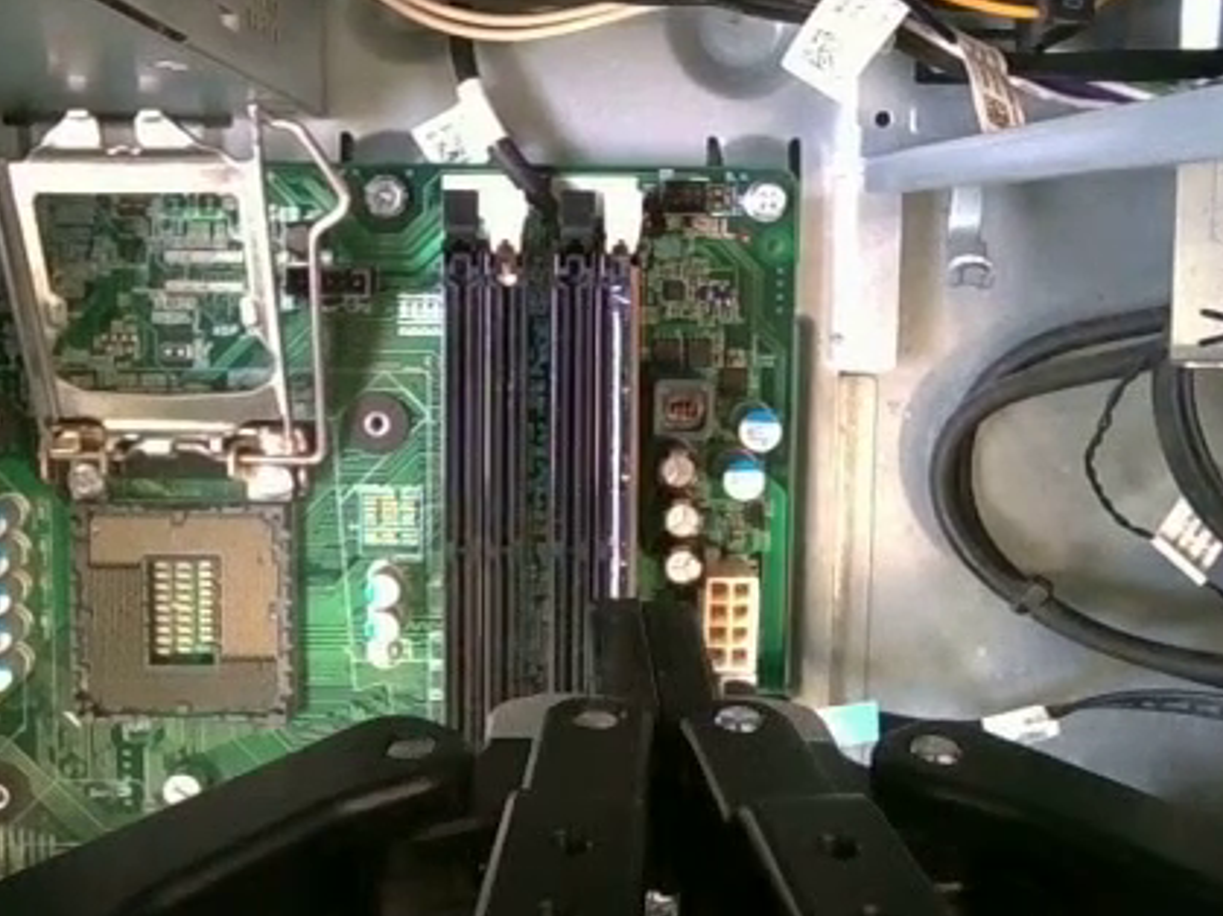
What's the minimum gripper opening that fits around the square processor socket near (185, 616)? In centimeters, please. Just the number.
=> 4.0
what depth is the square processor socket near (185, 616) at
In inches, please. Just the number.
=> 8.8
